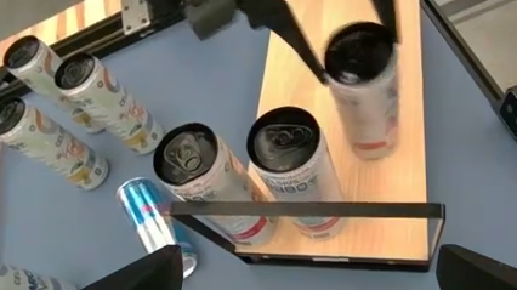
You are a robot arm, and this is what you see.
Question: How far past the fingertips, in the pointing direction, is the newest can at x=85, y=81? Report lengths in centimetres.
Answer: 35.6 centimetres

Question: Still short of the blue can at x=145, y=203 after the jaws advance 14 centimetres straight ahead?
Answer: yes

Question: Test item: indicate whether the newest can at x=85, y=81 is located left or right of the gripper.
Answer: left

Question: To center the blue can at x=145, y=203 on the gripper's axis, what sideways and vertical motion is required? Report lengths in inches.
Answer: left 6.6 inches and down 4.6 inches

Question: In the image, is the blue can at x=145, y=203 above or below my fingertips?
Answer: above

